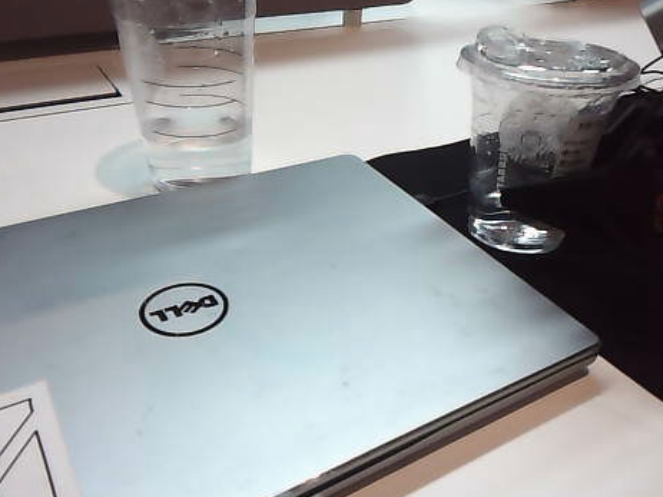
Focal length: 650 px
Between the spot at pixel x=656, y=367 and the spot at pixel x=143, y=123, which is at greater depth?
Checking the spot at pixel x=656, y=367 against the spot at pixel x=143, y=123, the farther from the camera turns out to be the spot at pixel x=143, y=123.
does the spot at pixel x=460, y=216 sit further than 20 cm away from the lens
Yes
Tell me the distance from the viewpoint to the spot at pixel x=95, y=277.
The spot at pixel x=95, y=277 appears at a camera distance of 33 cm.
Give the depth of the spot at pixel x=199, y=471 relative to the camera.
Relative to the camera, the spot at pixel x=199, y=471 sits at a depth of 24 cm.
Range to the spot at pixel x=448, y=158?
The image puts the spot at pixel x=448, y=158 at a depth of 51 cm.
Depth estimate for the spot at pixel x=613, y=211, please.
The camera is separated from the spot at pixel x=613, y=211 by 33 cm.
